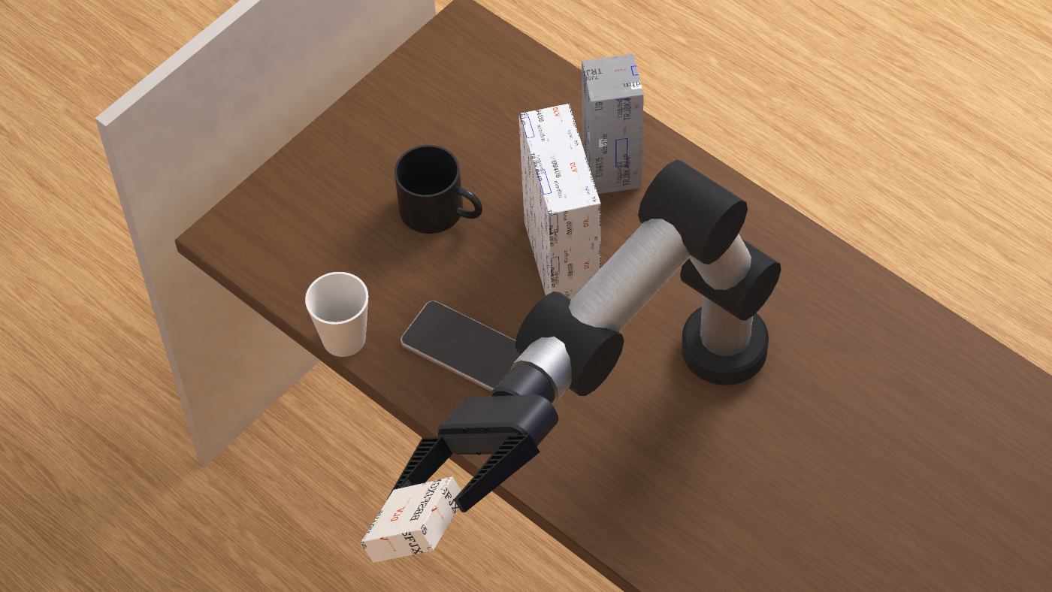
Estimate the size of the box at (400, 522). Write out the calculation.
True size ≈ 9.2 cm
Opposite edges: (368, 530), (456, 510)
Apparent size = √((456 - 368)² + (530 - 510)²) = 90 px
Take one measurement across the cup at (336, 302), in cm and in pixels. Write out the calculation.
True size ≈ 10.4 cm
Opposite edges: (336, 272), (336, 355)
Apparent size = 355 - 272 = 83 px
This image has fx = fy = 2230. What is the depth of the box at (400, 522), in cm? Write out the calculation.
Depth = focal length · true size / apparent size = 2230 · 9.2 / 90 = 228.0 cm
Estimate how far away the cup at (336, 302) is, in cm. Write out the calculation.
Depth = focal length · true size / apparent size = 2230 · 10.4 / 83 = 279.4 cm
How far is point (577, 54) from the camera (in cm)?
389.7
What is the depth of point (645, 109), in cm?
382.3
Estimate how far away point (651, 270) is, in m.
2.398
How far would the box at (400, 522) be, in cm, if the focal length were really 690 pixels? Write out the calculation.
Depth = focal length · true size / apparent size = 690 · 9.2 / 90 = 70.5 cm
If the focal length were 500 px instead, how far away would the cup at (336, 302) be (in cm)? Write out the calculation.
Depth = focal length · true size / apparent size = 500 · 10.4 / 83 = 62.7 cm
